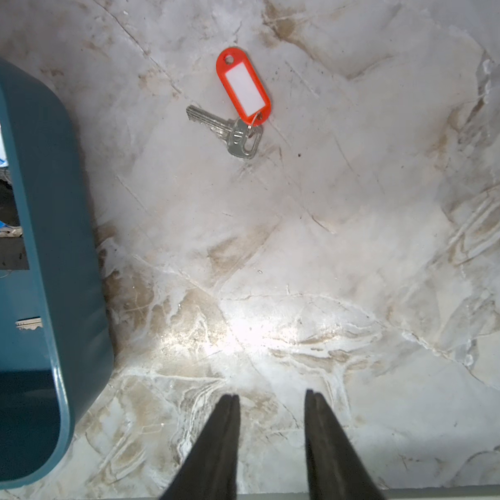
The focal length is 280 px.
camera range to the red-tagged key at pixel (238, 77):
18.4 cm
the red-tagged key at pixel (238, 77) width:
2.2 cm
